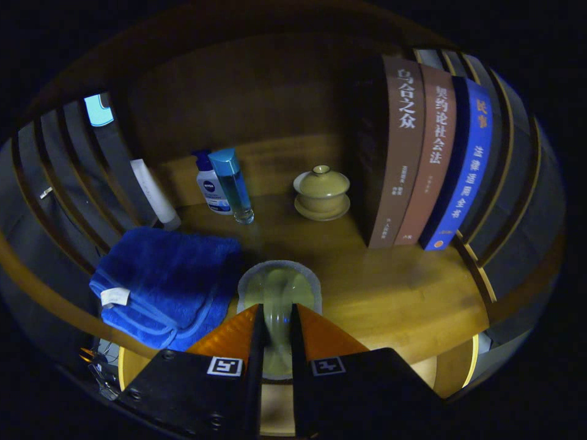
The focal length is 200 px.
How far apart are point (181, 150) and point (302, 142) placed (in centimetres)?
21.9

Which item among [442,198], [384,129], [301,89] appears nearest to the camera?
[384,129]

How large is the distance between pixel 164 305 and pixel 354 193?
1.039 feet

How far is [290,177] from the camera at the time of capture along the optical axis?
1.180ft

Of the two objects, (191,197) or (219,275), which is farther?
(191,197)

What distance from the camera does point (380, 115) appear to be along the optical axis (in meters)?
0.155

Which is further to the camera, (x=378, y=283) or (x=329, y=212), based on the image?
(x=329, y=212)

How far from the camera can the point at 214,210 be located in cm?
35.1

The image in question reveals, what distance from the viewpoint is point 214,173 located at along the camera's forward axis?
282mm

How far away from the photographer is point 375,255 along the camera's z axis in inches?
9.81

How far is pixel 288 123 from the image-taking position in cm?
28.8

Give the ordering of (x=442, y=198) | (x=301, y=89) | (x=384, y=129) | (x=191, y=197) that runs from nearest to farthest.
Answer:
(x=384, y=129)
(x=442, y=198)
(x=301, y=89)
(x=191, y=197)

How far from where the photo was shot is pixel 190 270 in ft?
0.620

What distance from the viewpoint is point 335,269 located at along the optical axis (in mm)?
242

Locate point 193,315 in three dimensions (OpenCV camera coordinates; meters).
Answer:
(-0.100, 0.110, 0.162)

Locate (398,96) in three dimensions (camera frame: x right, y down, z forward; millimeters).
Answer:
(92, -121, 120)

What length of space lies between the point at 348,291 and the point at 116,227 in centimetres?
35.7

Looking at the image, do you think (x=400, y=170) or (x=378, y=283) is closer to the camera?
(x=400, y=170)

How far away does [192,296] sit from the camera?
0.170m

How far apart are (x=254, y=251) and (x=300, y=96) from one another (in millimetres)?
281

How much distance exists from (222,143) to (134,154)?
0.184 meters

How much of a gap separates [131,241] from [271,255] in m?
0.203

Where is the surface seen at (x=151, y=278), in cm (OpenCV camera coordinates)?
(-15.5, 7.3, 17.1)
